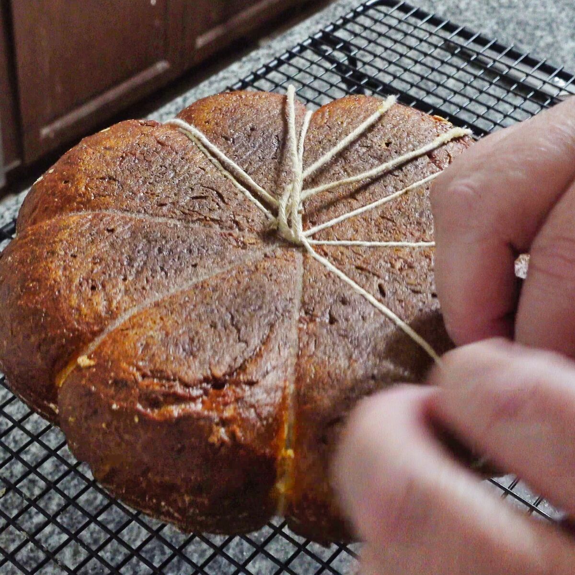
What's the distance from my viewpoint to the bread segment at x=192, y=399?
421 mm.

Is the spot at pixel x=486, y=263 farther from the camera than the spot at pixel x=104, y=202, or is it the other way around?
The spot at pixel x=104, y=202.

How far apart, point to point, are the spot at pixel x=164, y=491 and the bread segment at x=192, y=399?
38 mm.

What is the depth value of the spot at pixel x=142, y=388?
423 mm.

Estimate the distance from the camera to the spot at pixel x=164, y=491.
427 mm.

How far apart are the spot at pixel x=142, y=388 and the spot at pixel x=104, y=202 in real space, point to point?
97 mm.

